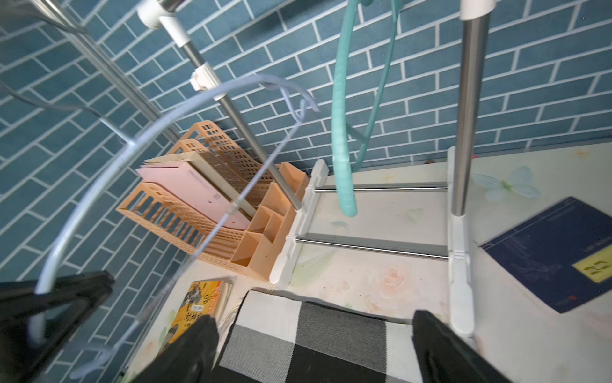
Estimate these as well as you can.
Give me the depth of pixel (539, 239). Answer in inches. Depth: 14.9 inches.
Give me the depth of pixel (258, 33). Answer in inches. Depth: 18.7 inches.
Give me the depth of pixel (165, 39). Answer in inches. Depth: 21.3 inches.
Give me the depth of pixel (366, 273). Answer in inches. Depth: 18.7 inches.
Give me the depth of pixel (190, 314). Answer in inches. Depth: 23.2 inches.
